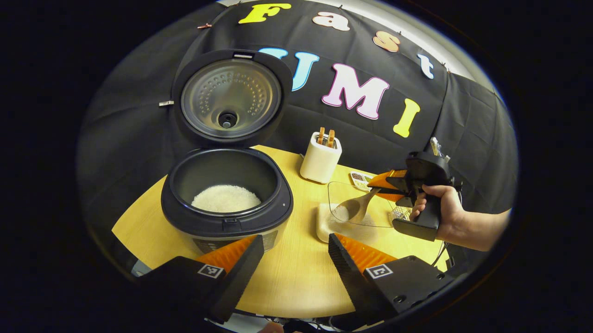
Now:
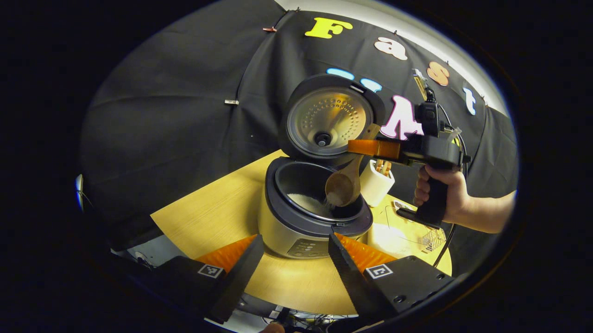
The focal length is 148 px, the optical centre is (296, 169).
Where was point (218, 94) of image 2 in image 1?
[152, 99]
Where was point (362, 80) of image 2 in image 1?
[297, 54]
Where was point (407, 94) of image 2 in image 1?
[350, 61]
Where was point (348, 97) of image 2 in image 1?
[240, 67]
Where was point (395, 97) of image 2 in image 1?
[336, 65]
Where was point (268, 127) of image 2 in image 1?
hidden
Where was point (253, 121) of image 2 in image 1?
hidden
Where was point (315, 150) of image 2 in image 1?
[224, 133]
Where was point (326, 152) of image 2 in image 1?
[238, 133]
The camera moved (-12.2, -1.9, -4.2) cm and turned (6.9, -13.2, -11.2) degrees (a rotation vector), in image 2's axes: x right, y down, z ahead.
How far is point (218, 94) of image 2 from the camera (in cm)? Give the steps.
In image 1: (152, 99)
Lens distortion: too large to triangulate
Estimated depth ≈ 63.7 cm
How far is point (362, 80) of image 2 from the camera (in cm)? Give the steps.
In image 1: (297, 54)
Lens distortion: too large to triangulate
Estimated depth ≈ 64.5 cm
